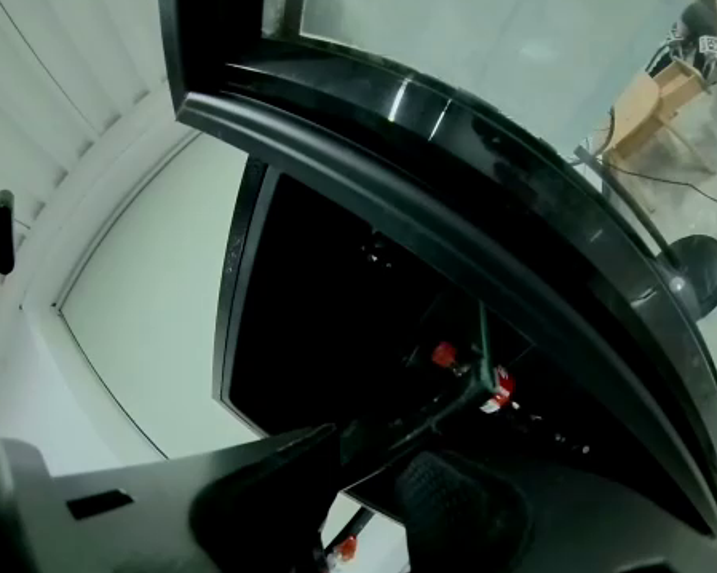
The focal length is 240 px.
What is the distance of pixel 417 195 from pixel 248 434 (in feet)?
3.69

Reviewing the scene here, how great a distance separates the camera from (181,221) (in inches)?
45.32

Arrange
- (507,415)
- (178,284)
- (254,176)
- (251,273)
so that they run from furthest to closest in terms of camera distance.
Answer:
(178,284) > (507,415) > (251,273) > (254,176)

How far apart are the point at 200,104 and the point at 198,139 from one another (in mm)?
1892

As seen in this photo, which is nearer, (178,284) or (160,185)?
(178,284)

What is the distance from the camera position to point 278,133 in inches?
2.75

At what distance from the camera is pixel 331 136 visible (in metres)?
0.07

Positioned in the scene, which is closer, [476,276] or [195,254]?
[476,276]

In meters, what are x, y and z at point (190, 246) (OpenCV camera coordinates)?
(-0.860, -0.214, 1.105)

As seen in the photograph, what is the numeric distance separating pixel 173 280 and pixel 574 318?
4.590 feet

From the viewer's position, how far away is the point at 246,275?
0.19 meters

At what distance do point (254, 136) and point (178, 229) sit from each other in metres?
1.44

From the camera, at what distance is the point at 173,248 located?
1100 mm

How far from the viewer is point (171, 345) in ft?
3.12

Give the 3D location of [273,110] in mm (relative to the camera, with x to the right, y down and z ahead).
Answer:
(-29, -59, 70)

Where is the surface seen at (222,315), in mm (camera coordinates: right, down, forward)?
(-135, 27, 222)

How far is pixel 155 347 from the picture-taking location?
37.13 inches

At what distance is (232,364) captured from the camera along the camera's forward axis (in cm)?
25.3

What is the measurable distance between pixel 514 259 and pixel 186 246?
1417 millimetres

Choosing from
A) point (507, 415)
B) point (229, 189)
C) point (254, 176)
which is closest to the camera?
point (254, 176)

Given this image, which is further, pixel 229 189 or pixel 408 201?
pixel 229 189

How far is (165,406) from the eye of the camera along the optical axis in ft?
2.83

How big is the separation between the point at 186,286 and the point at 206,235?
0.919 feet
